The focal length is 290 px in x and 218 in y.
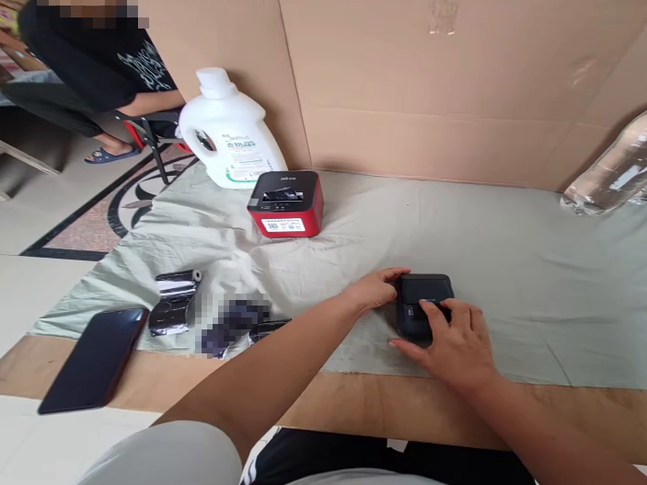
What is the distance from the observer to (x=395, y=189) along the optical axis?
674 mm

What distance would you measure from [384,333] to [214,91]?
1.984ft

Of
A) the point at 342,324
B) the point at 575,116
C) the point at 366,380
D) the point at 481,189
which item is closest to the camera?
the point at 342,324

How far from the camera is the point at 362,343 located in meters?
0.423

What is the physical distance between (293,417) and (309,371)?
0.408ft

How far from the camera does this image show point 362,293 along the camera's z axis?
0.382 meters

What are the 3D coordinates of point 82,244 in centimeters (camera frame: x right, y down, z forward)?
(-104.4, 1.2, 146.1)

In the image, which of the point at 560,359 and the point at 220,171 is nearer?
the point at 560,359

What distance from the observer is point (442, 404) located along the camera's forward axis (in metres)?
0.356

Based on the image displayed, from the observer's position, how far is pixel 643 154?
419 mm

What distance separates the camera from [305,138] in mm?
686

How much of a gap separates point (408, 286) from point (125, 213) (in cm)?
154.2

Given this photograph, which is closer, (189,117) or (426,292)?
(426,292)

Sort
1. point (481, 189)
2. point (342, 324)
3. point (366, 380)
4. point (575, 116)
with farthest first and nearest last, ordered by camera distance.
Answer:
1. point (481, 189)
2. point (575, 116)
3. point (366, 380)
4. point (342, 324)

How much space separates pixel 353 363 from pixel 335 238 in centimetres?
28.9

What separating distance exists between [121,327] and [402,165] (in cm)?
68.5

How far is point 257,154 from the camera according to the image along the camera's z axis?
63.0 cm

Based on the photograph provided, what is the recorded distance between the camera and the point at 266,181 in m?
0.583

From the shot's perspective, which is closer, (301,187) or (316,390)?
(316,390)

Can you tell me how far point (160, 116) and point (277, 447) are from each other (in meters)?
1.363

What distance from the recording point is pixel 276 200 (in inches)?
21.54

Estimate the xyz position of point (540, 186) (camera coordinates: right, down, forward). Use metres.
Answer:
(0.523, -0.180, 0.617)

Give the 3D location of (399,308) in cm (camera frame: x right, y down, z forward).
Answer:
(11.7, 13.0, 42.2)
